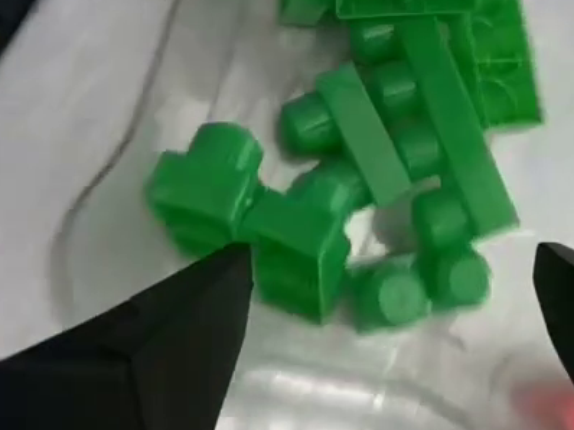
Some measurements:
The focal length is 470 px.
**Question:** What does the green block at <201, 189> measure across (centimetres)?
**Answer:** 4 centimetres

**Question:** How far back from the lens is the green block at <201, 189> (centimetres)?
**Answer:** 16 centimetres

